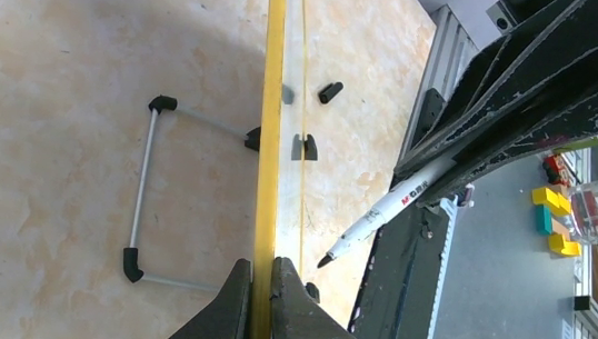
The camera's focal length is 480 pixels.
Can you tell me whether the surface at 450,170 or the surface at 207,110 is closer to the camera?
It's the surface at 450,170.
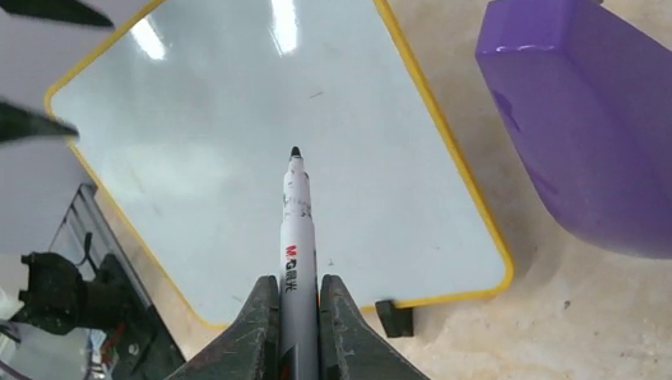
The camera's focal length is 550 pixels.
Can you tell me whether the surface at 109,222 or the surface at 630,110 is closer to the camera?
It's the surface at 630,110.
